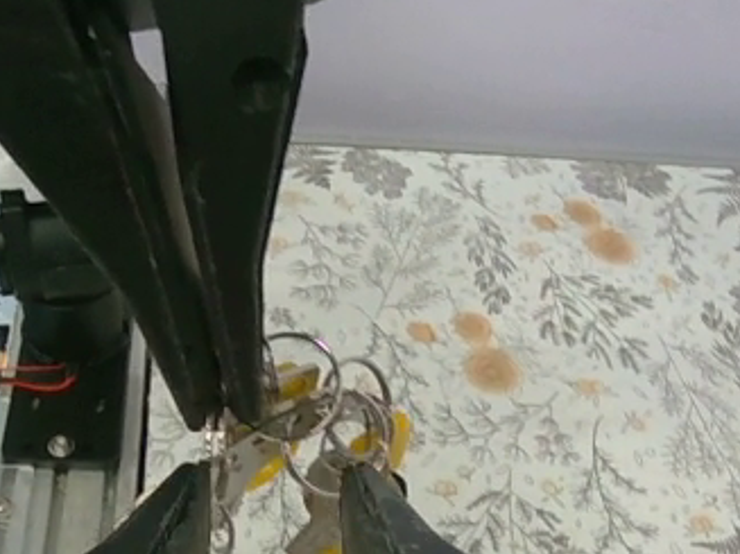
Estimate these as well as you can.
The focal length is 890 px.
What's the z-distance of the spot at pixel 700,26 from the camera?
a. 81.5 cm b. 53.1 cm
a. 81.5 cm
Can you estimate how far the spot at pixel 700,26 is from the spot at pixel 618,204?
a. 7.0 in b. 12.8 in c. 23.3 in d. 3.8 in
a. 7.0 in
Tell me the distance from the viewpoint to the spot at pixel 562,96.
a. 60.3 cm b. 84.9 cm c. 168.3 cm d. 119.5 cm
b. 84.9 cm
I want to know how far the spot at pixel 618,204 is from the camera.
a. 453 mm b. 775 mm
b. 775 mm
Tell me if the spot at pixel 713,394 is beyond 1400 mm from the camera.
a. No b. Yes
a. No
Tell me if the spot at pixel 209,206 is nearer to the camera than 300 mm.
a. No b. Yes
b. Yes
